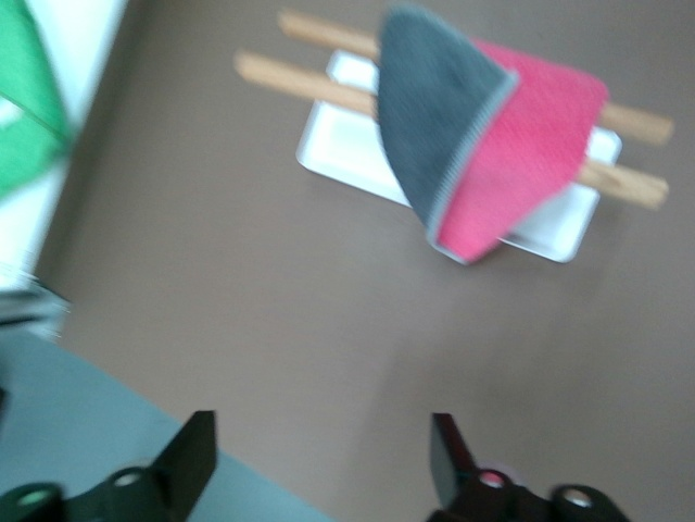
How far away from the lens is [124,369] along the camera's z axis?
42.2 cm

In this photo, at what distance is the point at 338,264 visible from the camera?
36.7 centimetres

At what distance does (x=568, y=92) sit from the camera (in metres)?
0.206

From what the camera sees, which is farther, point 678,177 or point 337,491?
point 337,491

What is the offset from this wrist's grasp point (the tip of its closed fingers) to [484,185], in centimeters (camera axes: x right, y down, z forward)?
(8.3, -10.6, 6.4)

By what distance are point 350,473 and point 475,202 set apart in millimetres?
262

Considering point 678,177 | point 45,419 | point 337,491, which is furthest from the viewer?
point 45,419

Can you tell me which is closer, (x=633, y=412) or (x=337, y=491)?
(x=633, y=412)

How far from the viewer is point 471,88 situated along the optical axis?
0.205m

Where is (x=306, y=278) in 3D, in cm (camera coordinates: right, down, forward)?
(-3.9, 1.2, 37.4)

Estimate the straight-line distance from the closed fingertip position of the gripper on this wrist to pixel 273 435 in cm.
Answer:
24.6

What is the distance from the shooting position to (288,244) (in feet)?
1.240

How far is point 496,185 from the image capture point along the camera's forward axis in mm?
226

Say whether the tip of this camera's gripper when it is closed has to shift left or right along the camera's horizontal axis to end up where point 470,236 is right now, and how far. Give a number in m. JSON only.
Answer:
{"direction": "right", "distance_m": 0.085}

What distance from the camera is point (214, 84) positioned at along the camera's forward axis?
1.291 ft

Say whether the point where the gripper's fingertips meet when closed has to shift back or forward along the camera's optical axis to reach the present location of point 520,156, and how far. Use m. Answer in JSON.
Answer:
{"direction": "forward", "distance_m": 0.045}

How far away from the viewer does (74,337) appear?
436mm

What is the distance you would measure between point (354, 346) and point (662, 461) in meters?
0.247

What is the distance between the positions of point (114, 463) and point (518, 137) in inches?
63.07

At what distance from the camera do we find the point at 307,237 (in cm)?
37.3

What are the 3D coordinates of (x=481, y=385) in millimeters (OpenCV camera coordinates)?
(106, 97, 340)

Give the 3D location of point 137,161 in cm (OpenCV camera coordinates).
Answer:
(-21.2, -10.3, 41.5)

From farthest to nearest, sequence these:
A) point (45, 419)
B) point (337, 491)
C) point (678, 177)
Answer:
point (45, 419) → point (337, 491) → point (678, 177)

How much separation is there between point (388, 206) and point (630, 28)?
22.2cm

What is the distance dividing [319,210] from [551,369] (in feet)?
0.751

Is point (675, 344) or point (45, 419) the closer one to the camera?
point (675, 344)

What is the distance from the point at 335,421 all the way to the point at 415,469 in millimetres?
78
